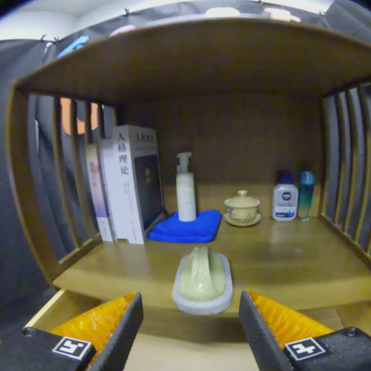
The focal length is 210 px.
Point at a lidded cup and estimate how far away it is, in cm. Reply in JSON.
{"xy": [241, 208], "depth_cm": 44.5}
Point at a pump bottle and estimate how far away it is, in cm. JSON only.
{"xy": [185, 190], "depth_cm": 48.9}
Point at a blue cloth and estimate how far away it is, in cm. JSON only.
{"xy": [185, 229], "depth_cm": 43.2}
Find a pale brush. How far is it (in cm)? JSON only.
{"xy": [202, 281], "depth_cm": 22.3}
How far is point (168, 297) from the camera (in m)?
0.254
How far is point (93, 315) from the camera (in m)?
0.099
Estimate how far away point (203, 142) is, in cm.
48.9
